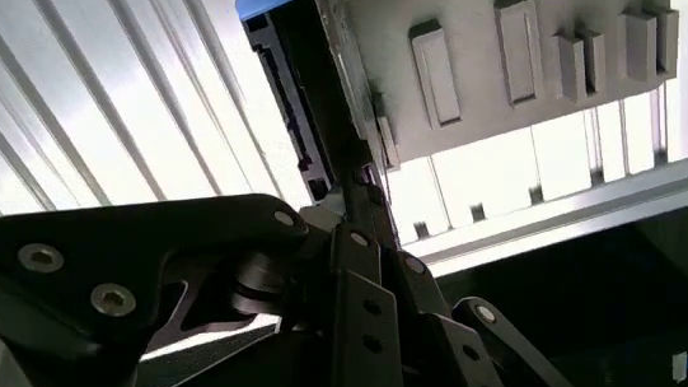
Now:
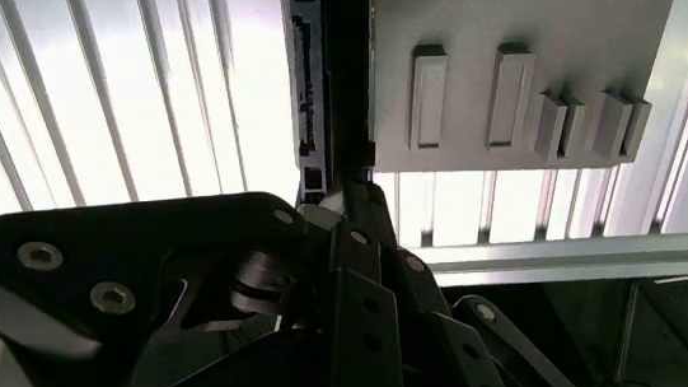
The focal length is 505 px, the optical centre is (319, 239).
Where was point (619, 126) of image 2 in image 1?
[648, 44]
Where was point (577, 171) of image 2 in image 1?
[619, 102]
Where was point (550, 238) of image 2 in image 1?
[609, 180]
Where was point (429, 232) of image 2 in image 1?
[478, 206]
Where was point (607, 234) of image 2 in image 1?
[672, 160]
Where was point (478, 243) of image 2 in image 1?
[533, 204]
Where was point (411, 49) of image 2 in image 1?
[406, 31]
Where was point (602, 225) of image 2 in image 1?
[664, 152]
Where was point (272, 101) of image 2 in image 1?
hidden
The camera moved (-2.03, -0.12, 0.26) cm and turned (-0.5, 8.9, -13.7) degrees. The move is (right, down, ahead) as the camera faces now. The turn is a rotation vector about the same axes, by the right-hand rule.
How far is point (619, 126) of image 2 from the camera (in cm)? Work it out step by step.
Same point in image 1: (648, 44)
Lens distortion: small
With the camera's turn undone = (648, 44) rotated by (0.5, -8.9, 13.7) degrees = (580, 124)
Shift in x = 580 - 619 = -39 px
Pixels from centre = 580 - 319 = 261 px
Depth = (focal length * move right - pixels from centre * move ahead) / shift = (505 * (-2.03) - 261 * 0.26) / (-39) = (-1025.15 - 67.86) / (-39) = -1093.01 / (-39) = 28.0 cm
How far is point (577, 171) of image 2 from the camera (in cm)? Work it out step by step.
Same point in image 1: (619, 102)
Lens distortion: small
With the camera's turn undone = (619, 102) rotated by (0.5, -8.9, 13.7) degrees = (544, 169)
Shift in x = 544 - 577 = -33 px
Pixels from centre = 544 - 319 = 225 px
Depth = (focal length * move right - pixels from centre * move ahead) / shift = (505 * (-2.03) - 225 * 0.26) / (-33) = (-1025.15 - 58.5) / (-33) = -1083.65 / (-33) = 32.8 cm
